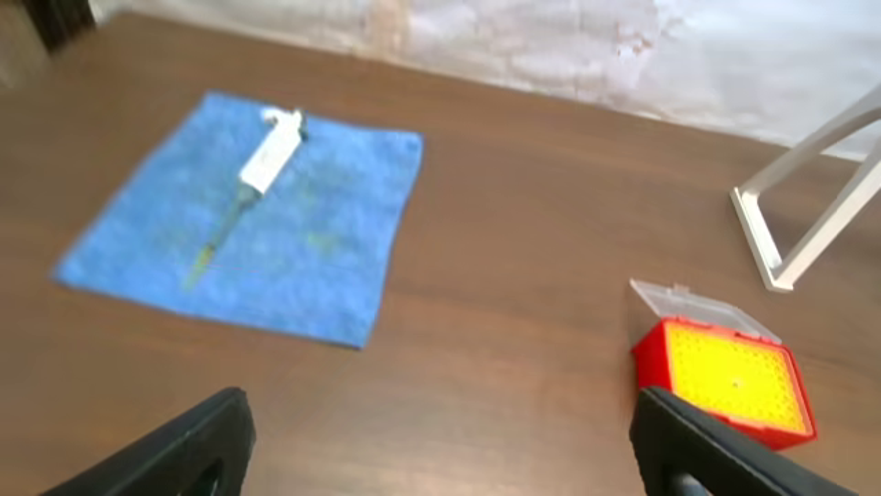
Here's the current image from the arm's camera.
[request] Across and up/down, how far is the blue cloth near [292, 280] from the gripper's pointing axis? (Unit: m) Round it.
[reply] left 0.16 m, down 0.15 m
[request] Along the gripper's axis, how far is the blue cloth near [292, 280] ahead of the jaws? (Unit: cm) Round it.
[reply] 30 cm
